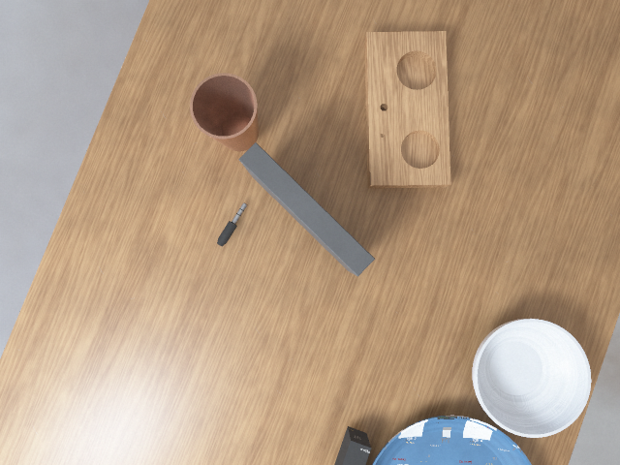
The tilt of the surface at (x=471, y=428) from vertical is 62°.
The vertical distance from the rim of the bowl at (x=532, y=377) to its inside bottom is 35 mm.
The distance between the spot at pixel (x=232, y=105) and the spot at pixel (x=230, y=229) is 154 mm.
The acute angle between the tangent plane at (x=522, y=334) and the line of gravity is 58°.
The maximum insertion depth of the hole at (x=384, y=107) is 13 mm.
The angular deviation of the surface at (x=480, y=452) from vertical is 90°.
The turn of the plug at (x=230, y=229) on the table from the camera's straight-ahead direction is 33°.
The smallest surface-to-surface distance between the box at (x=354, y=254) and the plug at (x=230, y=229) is 30 mm.
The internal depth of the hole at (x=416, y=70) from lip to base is 15 mm.
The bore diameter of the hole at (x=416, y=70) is 51 mm.
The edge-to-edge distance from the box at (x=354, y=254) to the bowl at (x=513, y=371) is 171 mm.
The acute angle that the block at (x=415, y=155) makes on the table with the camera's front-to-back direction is 0°.
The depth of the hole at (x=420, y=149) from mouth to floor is 12 mm.
